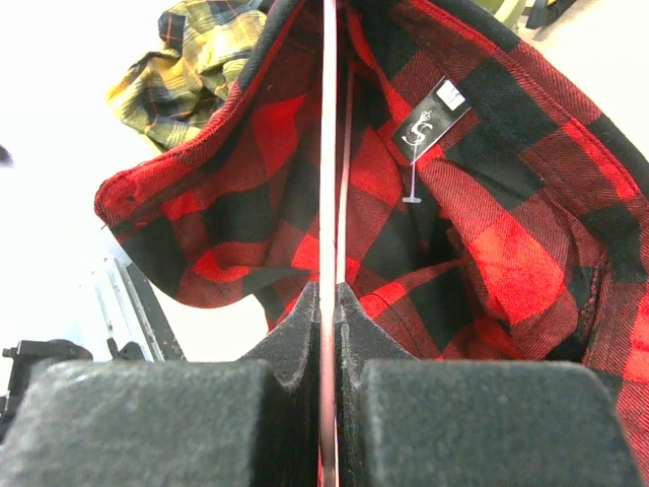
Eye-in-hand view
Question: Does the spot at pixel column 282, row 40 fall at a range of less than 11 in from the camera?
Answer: Yes

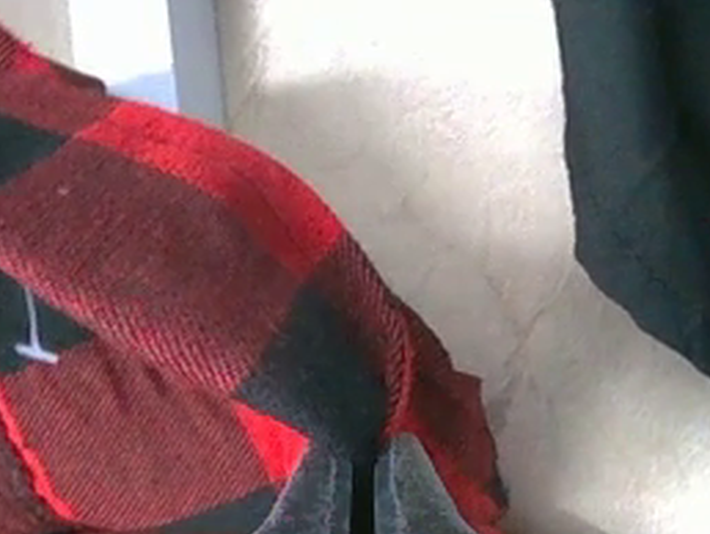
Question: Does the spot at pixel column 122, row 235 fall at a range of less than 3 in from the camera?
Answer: No

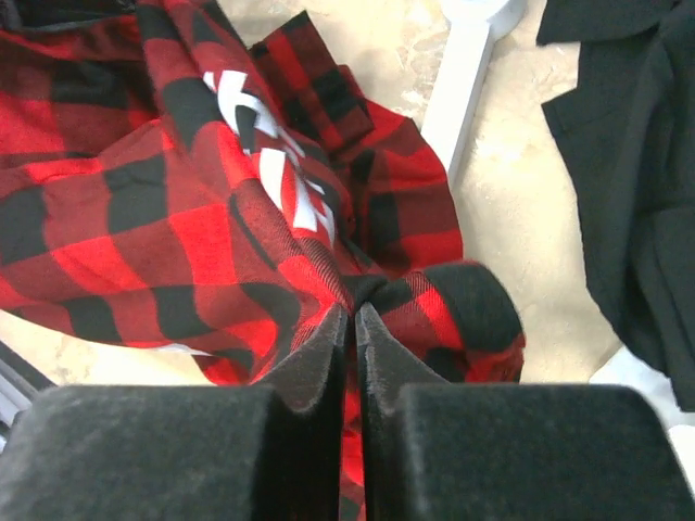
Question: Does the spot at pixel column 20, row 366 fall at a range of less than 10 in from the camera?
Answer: No

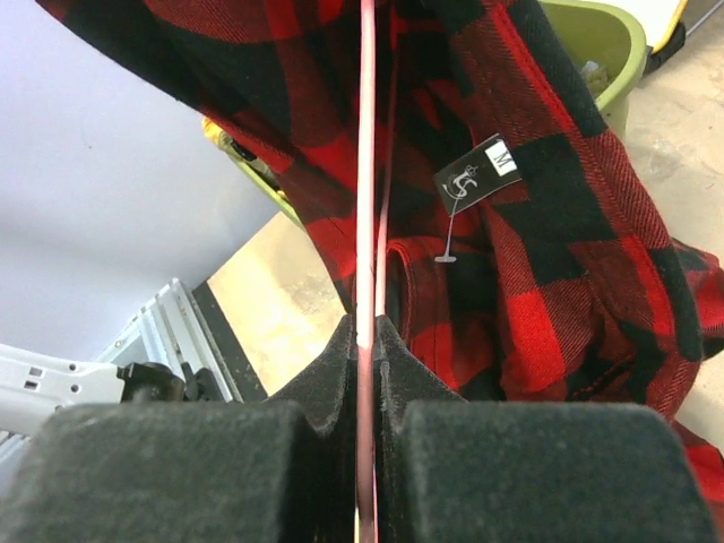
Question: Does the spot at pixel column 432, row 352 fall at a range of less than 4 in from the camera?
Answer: No

